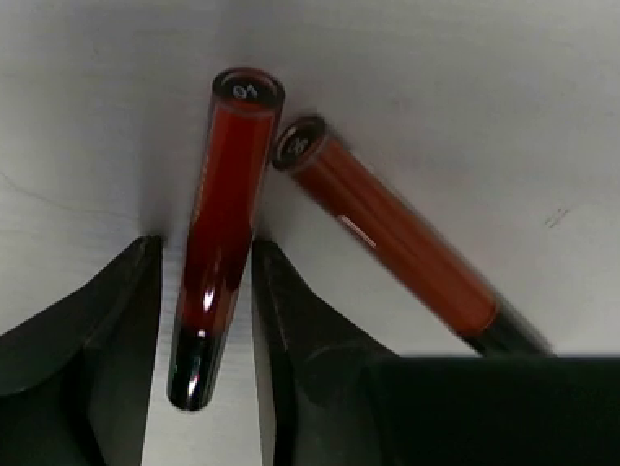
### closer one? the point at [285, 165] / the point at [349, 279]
Checking the point at [285, 165] against the point at [349, 279], the one with less depth is the point at [285, 165].

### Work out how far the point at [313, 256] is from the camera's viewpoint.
The camera sees the point at [313, 256] at a depth of 0.151 m.

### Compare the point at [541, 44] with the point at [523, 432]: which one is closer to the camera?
Looking at the point at [541, 44] and the point at [523, 432], the camera sits closer to the point at [523, 432].

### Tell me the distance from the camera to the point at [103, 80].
The distance between the lens and the point at [103, 80] is 0.113 m.

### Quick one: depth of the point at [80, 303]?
In camera coordinates, the point at [80, 303] has a depth of 0.098 m.

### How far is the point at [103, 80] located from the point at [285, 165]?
Between the point at [103, 80] and the point at [285, 165], the distance is 0.038 m.

